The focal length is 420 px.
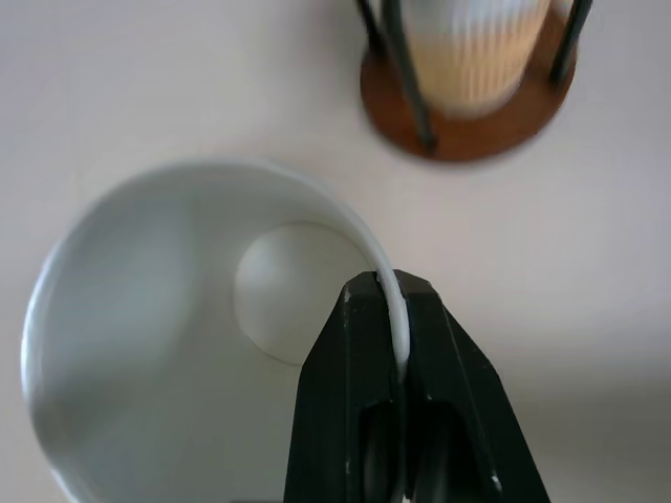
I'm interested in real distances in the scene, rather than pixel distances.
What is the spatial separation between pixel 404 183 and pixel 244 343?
0.116 m

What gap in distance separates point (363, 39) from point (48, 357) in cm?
21.5

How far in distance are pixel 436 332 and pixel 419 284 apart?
0.49 inches

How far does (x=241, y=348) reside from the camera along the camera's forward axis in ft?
0.473

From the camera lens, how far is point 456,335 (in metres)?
0.067

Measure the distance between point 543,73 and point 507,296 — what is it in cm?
10.7

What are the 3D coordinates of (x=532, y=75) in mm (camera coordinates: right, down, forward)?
(94, -85, 196)

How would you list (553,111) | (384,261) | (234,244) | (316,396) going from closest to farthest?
(316,396) → (384,261) → (234,244) → (553,111)

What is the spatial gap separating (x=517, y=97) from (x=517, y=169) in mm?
34

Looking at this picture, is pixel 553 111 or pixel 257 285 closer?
pixel 257 285

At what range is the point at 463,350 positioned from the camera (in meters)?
0.065

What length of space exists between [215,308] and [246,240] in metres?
0.026

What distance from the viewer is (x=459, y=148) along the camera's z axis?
20.4cm

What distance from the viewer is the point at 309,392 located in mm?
61

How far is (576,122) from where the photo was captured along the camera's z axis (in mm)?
193

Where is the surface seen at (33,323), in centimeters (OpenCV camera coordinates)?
(-6.1, 1.4, 8.2)

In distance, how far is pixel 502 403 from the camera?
0.060m

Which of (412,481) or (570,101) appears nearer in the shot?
(412,481)

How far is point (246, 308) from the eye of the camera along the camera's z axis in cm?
14.8

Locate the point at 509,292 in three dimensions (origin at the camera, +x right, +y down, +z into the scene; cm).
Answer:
(8.1, 1.9, 19.3)

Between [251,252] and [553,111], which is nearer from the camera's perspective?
[251,252]

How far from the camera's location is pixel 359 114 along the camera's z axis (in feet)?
0.735

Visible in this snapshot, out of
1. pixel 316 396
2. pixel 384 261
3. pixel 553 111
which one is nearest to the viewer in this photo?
pixel 316 396
